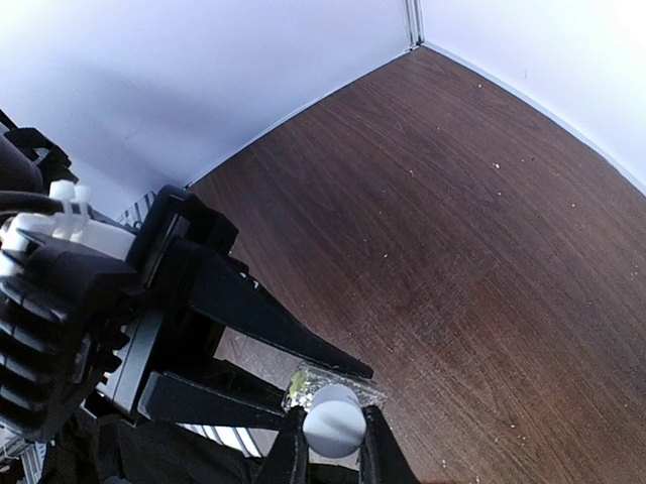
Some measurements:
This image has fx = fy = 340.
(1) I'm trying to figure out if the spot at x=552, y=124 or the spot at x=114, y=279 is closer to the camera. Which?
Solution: the spot at x=114, y=279
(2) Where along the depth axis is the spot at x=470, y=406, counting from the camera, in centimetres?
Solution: around 34.6 centimeters
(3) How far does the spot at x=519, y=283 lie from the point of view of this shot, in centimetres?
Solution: around 40.0 centimeters
